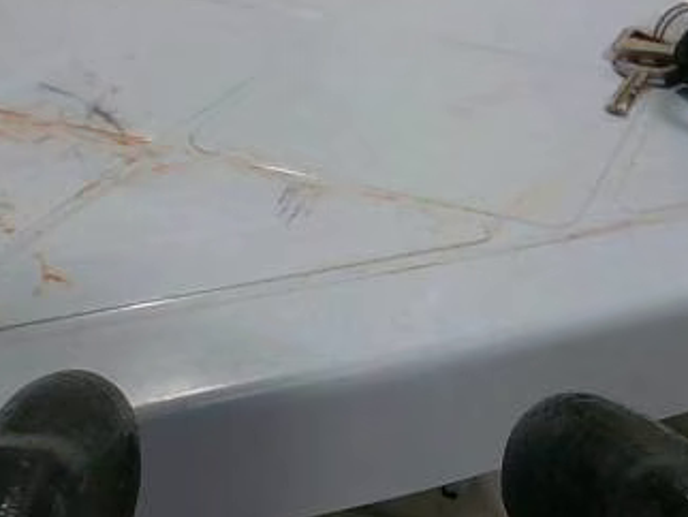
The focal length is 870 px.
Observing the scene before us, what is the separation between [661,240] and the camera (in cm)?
22.4

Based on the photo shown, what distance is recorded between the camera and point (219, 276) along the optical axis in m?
0.196

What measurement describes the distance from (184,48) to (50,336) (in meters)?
0.154

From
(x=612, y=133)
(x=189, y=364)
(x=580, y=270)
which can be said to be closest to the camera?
(x=189, y=364)

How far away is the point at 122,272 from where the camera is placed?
194 mm

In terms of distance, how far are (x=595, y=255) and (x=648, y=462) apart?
5.57 inches

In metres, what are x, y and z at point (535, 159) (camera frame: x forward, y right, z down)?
(0.253, 0.053, -0.027)

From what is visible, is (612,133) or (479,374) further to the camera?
(612,133)

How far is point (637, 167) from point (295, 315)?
0.119 meters

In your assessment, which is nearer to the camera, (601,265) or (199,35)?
(601,265)

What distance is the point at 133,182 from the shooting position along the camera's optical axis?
22.6 centimetres

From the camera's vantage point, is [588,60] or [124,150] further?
[588,60]

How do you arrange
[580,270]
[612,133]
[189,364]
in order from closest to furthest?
[189,364] < [580,270] < [612,133]

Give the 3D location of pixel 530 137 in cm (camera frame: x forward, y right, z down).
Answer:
(26.3, 5.3, -3.4)

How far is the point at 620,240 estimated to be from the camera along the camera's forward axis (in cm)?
22.3

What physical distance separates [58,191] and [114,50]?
9.3 centimetres

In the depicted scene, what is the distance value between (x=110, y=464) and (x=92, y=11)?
27.2cm

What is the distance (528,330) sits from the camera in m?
0.193

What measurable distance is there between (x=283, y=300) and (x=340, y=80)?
117mm

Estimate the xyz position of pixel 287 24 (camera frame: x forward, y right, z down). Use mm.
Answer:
(324, -21, -84)

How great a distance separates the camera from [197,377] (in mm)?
168

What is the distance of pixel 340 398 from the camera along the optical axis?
17.7 cm

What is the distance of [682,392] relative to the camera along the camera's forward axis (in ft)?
0.735
